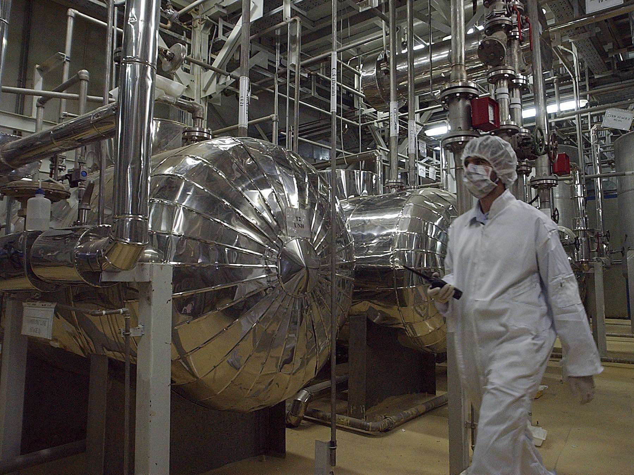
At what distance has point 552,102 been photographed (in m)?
7.70

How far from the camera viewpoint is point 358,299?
3.17 m

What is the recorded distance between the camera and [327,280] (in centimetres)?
211

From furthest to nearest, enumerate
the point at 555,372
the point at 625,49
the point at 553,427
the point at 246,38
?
1. the point at 625,49
2. the point at 555,372
3. the point at 553,427
4. the point at 246,38

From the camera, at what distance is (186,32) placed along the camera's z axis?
5.73 meters

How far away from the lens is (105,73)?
7.68 feet

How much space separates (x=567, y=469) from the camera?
8.01 ft

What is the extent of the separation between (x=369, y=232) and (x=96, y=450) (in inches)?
77.4

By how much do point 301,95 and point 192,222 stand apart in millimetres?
5782

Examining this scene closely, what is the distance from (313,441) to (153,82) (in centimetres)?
218

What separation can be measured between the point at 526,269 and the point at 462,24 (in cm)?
123

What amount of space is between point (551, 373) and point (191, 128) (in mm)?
4170

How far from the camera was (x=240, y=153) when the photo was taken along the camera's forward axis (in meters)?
1.97

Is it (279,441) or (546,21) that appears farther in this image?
(546,21)

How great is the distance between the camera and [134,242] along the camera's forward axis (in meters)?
1.38

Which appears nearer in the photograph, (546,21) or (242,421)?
(242,421)

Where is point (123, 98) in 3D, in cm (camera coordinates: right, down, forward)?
(-58, -41, 146)

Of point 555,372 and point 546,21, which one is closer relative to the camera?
point 546,21

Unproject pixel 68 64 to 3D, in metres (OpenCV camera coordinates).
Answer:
(-2.17, -1.52, 4.29)

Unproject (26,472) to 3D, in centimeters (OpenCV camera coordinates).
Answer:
(-137, 111, 230)

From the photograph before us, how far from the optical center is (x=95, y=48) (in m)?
5.77

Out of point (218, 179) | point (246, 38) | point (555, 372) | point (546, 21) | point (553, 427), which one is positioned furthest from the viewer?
point (555, 372)

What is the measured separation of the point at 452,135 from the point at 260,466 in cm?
182
